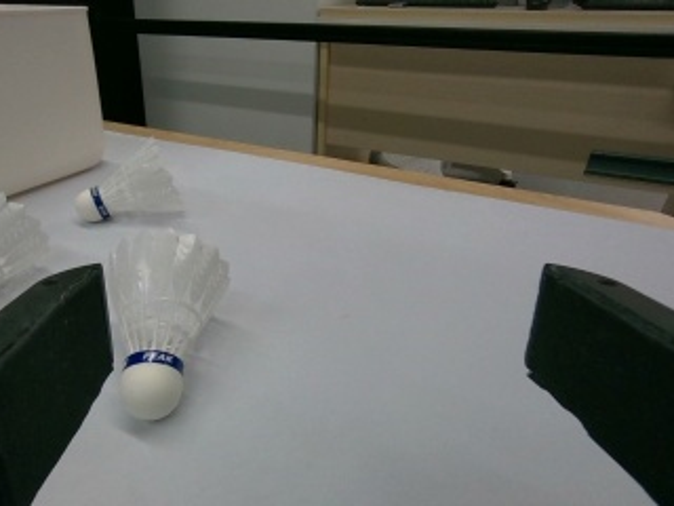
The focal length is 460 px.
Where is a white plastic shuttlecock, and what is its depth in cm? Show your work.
Pixel: (167, 268)
Edges: (169, 230), (169, 412)
Size in the image = 412 - 230 = 182 px
Physical size ≈ 8.2 cm
Depth = focal length × physical size / size in the image = 460 × 8.2 / 182 = 20.7 cm
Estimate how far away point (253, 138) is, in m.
1.66
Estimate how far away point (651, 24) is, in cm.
105.4
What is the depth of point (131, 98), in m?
1.52
